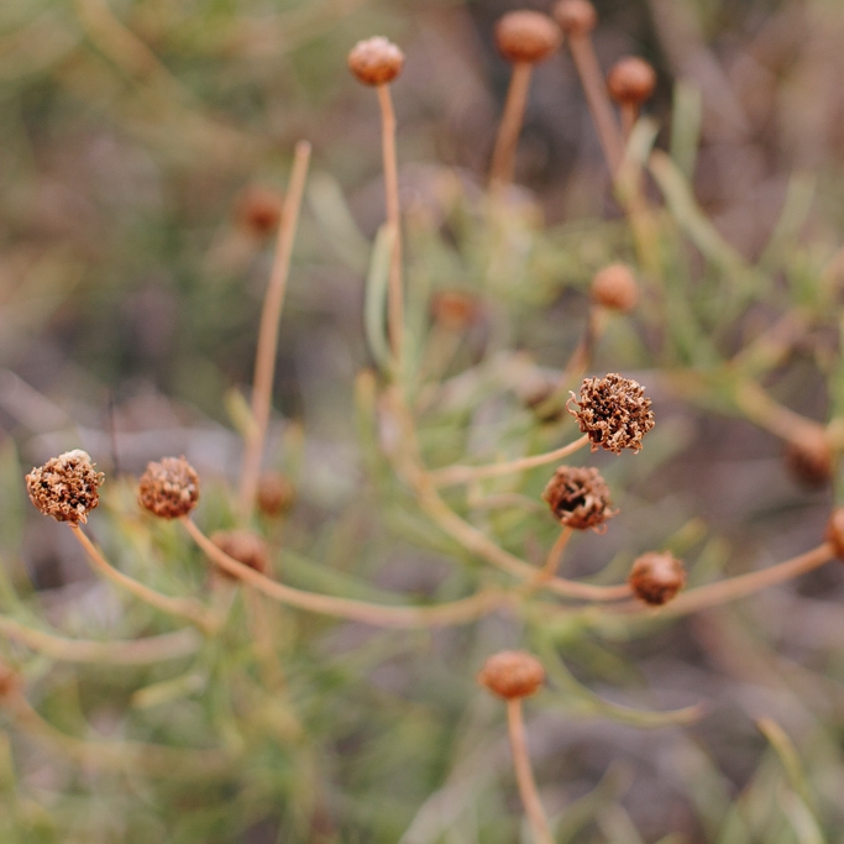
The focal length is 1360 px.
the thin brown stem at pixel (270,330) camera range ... 19 cm.
